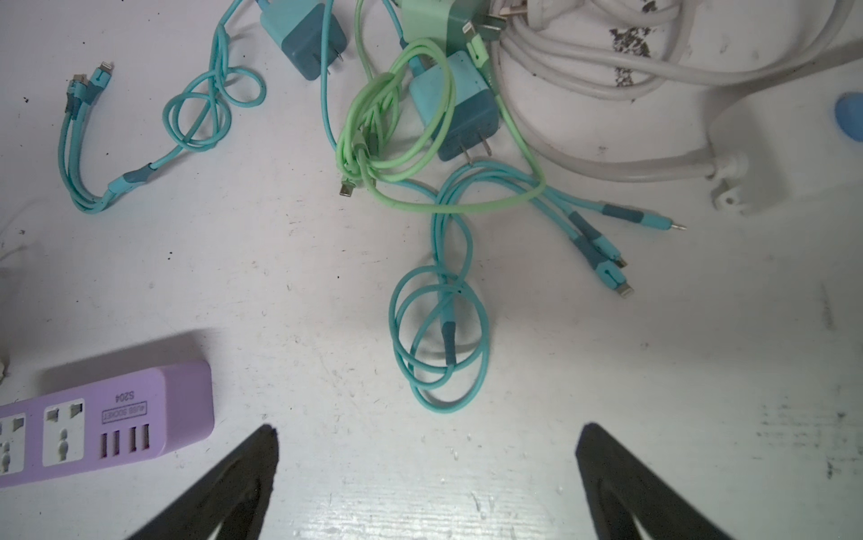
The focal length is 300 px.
### Which direction would be a mistaken instruction for sliding from the strip at pixel 107,418 over to the green charger at pixel 429,18 in this image, right or left?
Left.

### Measured horizontally, which is nearer the right border of the photo: the green charger at pixel 429,18 or the strip at pixel 107,418?
The green charger.

### Which has less clearance from the photo's bottom edge, the strip at pixel 107,418 or the green charger at pixel 429,18?
The strip.

